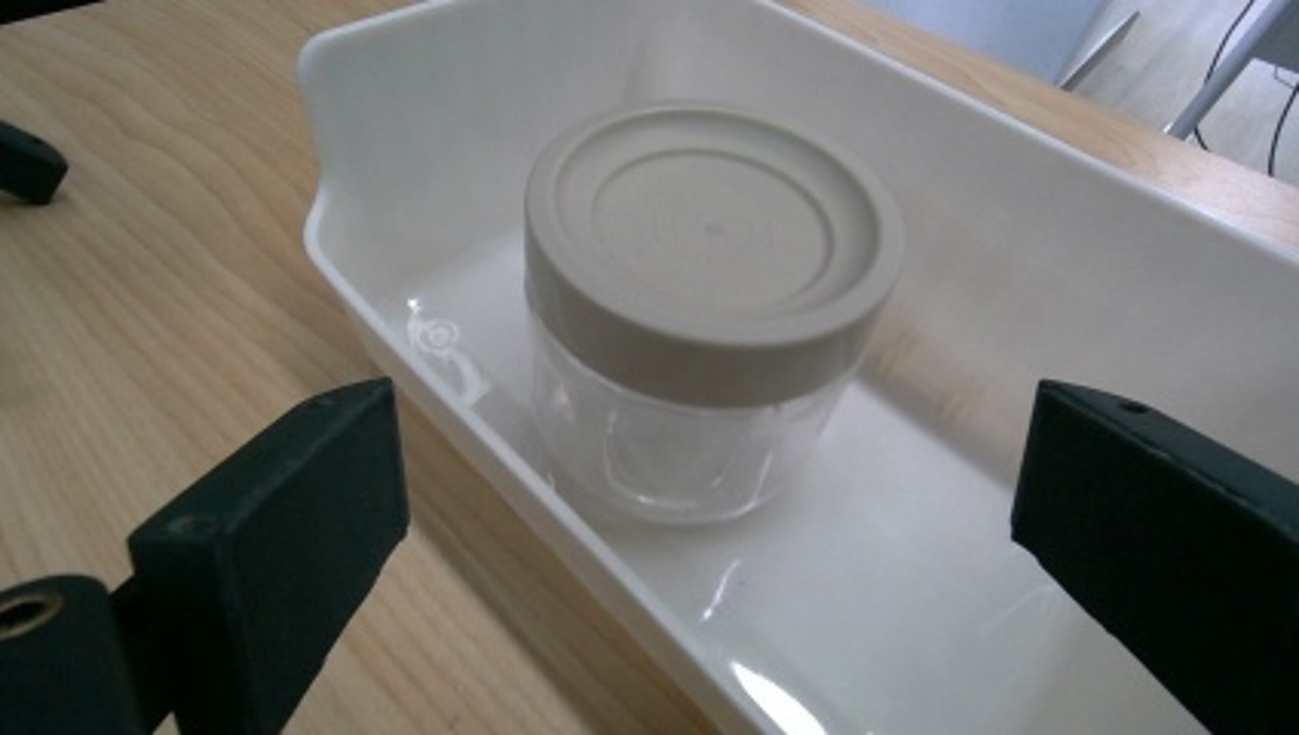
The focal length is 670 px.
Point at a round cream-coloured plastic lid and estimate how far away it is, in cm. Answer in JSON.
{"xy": [715, 234], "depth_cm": 14.0}
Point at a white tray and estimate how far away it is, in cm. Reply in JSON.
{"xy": [850, 614], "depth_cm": 17.6}
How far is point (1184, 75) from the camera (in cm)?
185.5
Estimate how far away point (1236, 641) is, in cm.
6.4
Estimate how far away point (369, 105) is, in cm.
18.0
